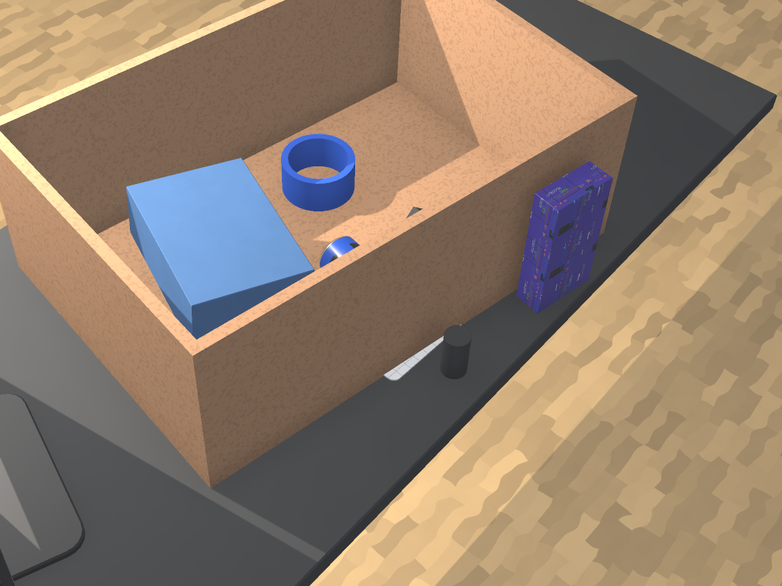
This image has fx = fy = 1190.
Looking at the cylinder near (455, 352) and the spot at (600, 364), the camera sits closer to the cylinder near (455, 352).
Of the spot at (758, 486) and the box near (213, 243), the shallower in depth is the box near (213, 243).
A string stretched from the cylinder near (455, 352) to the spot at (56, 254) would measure 0.4 meters.
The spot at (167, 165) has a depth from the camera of 1.5 meters.
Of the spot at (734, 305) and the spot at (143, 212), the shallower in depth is the spot at (143, 212).
